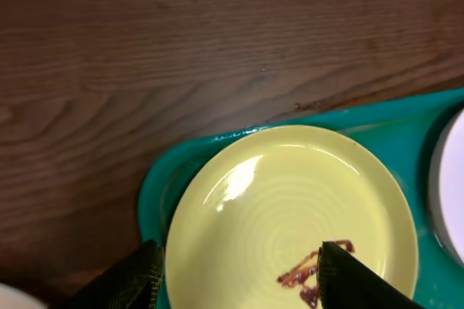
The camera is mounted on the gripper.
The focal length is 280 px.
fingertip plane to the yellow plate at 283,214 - 4 in.
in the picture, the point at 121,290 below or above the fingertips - Below.
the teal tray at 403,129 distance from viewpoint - 9 in.
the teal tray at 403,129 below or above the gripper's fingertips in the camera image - Above.
